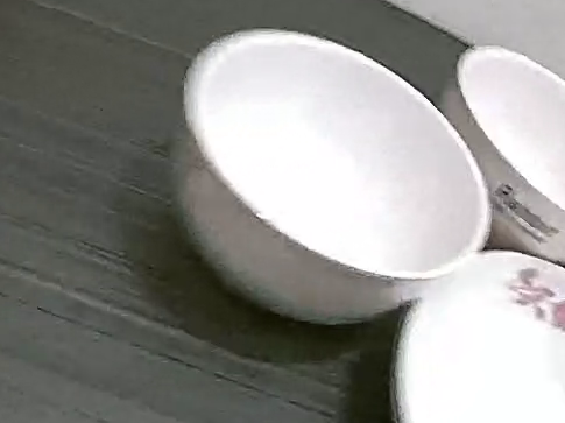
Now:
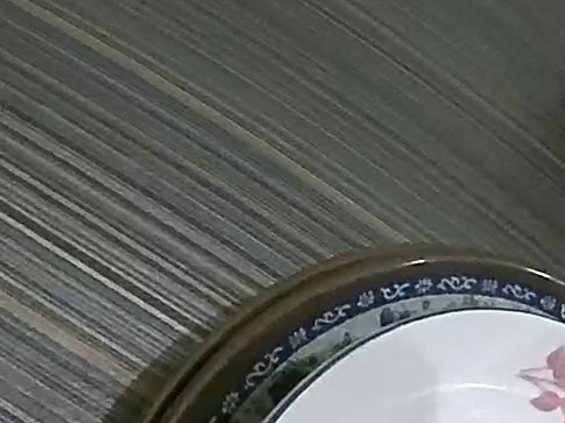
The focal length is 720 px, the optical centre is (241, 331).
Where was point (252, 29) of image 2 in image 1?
out of view
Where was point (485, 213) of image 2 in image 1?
out of view
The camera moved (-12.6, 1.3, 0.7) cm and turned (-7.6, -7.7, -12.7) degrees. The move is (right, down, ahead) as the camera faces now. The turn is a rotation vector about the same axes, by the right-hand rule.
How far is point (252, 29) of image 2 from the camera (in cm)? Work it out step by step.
Same point in image 1: out of view, so can't triangulate
Depth: about 21.0 cm
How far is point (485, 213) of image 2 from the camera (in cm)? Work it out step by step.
Same point in image 1: out of view, so can't triangulate
Depth: about 21.8 cm
